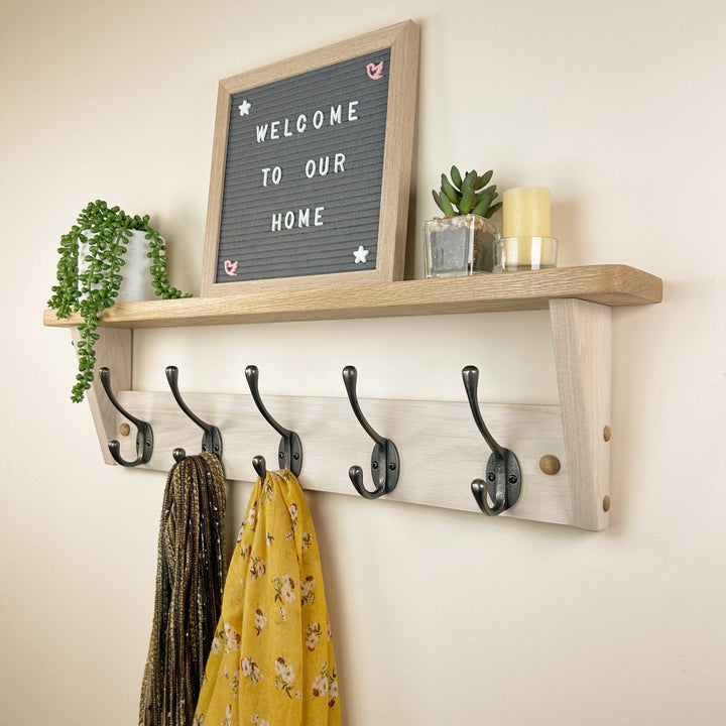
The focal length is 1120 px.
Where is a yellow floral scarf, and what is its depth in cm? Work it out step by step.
Position in the image: (272, 622)
Edge pixels: (266, 725), (282, 471)
Span in pixels = √((282 - 266)² + (725 - 471)²) = 255 px
True span ≈ 31.5 cm
Distance from the camera = focal length · true span / span in pixels = 1120 · 31.5 / 255 = 138.4 cm
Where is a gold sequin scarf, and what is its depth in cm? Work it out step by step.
Position in the image: (186, 590)
Edge pixels: (167, 725), (204, 453)
Span in pixels = √((204 - 167)² + (725 - 453)²) = 275 px
True span ≈ 36.4 cm
Distance from the camera = focal length · true span / span in pixels = 1120 · 36.4 / 275 = 148.2 cm
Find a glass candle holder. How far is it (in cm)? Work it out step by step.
Position in the image: (524, 253)
Edge pixels: (494, 256), (557, 251)
Span in pixels = √((557 - 494)² + (256 - 251)²) = 63 px
True span ≈ 6.7 cm
Distance from the camera = focal length · true span / span in pixels = 1120 · 6.7 / 63 = 119.1 cm
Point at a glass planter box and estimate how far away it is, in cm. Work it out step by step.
Position in the image: (459, 245)
Edge pixels: (425, 253), (496, 236)
Span in pixels = √((496 - 425)² + (253 - 236)²) = 73 px
True span ≈ 8.2 cm
Distance from the camera = focal length · true span / span in pixels = 1120 · 8.2 / 73 = 125.8 cm
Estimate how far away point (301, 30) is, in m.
1.512
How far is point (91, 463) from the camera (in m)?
1.769
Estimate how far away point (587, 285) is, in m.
1.130
